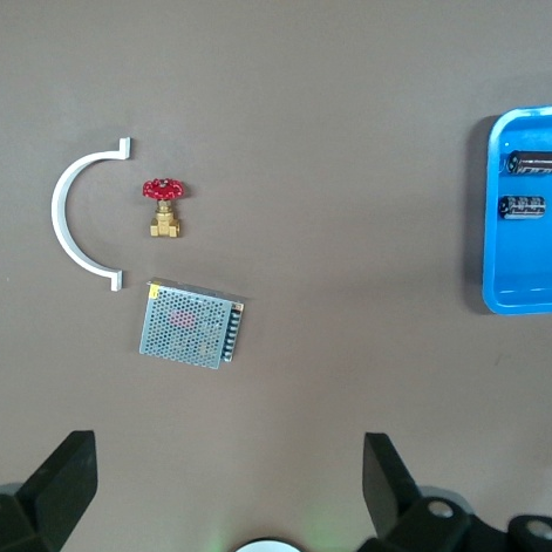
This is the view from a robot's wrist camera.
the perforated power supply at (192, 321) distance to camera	60.7 centimetres
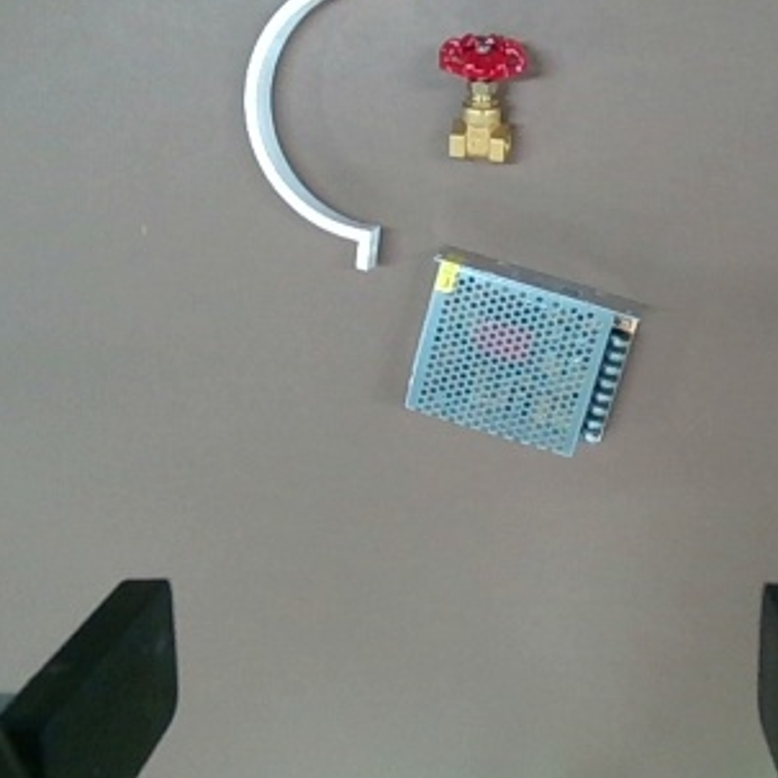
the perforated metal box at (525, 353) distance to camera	61.1 centimetres
